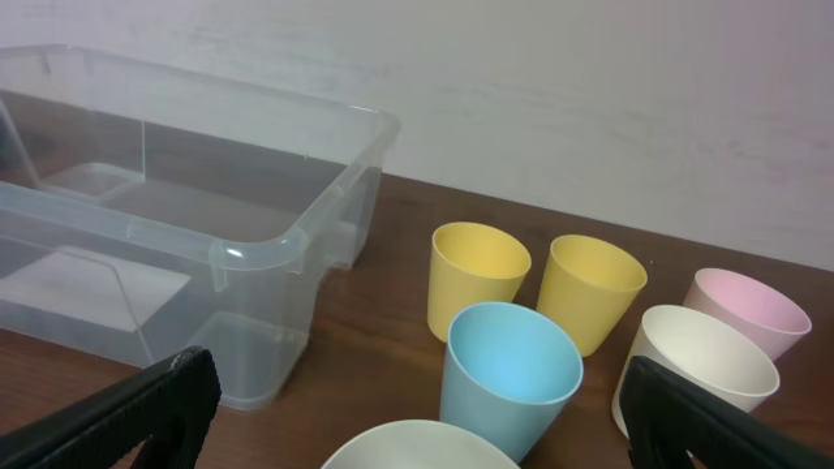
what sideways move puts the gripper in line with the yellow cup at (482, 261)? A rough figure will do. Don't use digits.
right two inches
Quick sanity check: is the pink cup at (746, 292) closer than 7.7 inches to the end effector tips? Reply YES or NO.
NO
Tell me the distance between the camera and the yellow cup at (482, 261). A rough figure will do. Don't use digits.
fourteen inches
